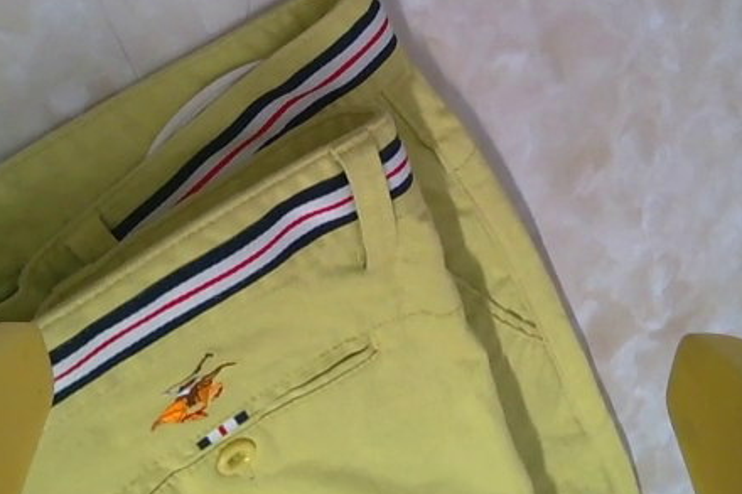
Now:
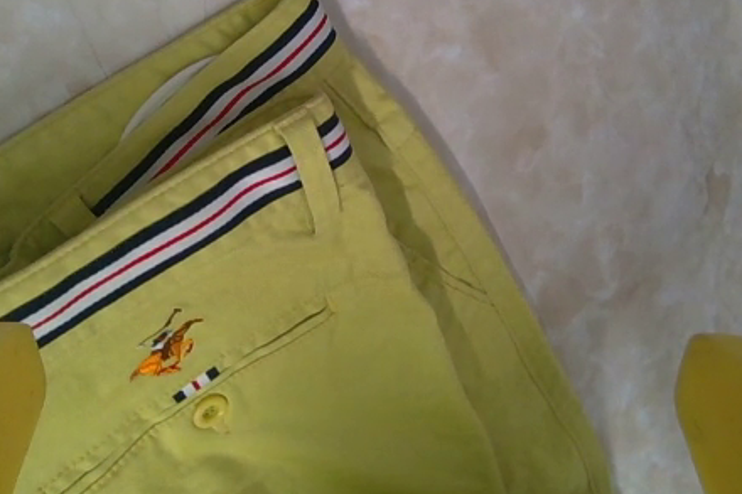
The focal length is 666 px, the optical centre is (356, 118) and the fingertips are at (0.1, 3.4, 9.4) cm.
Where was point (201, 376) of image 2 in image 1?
[229, 421]
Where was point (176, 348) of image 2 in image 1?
[203, 393]
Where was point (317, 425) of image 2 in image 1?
[350, 468]
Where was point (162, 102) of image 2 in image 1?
[198, 111]
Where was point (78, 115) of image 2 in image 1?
[100, 124]
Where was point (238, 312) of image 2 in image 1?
[275, 353]
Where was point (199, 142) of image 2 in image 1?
[238, 158]
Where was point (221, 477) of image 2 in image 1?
out of view
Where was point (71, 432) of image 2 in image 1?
[82, 487]
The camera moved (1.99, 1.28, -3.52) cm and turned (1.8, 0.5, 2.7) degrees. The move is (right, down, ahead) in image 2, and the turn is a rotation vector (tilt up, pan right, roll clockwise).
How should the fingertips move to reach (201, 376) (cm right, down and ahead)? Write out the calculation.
Match in image 1: (229, 421)
Lens distortion: small
Corrected for the turn = (229, 421) rotated by (-1.8, -0.5, -2.7) degrees = (236, 453)
Parallax in y = 453 - 376 = 77 px
Pixels from centre = 453 - 118 = 335 px
Depth = (focal length * move down - pixels from centre * move ahead) / parallax = (666 * 1.28 - 335 * (-3.52)) / 77 = (852.48 - (-1179.2)) / 77 = 2031.68 / 77 = 26.4 cm
Right of the camera = (x - centre x) * depth / focal length = (201 - 356) * 26.4 / 666 = -6.1 cm
Down from the camera = (y - centre y) * depth / focal length = (376 - 118) * 26.4 / 666 = 10.2 cm
Offset = (right, down, depth) - fingertips = (-6.1, 10.2, 26.4) - (0.1, 3.4, 9.4) = (-6.2, 6.8, 17.0) cm
Between the fingers? no
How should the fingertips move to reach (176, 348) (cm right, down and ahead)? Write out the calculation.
Match in image 1: (203, 393)
Lens distortion: small
Corrected for the turn = (203, 393) rotated by (-1.8, -0.5, -2.7) degrees = (209, 426)
Parallax in y = 426 - 348 = 78 px
Pixels from centre = 426 - 118 = 308 px
Depth = (focal length * move down - pixels from centre * move ahead) / parallax = (666 * 1.28 - 308 * (-3.52)) / 78 = (852.48 - (-1084.16)) / 78 = 1936.64 / 78 = 24.8 cm
Right of the camera = (x - centre x) * depth / focal length = (176 - 356) * 24.8 / 666 = -6.7 cm
Down from the camera = (y - centre y) * depth / focal length = (348 - 118) * 24.8 / 666 = 8.6 cm
Offset = (right, down, depth) - fingertips = (-6.7, 8.6, 24.8) - (0.1, 3.4, 9.4) = (-6.8, 5.2, 15.4) cm
Between the fingers? no
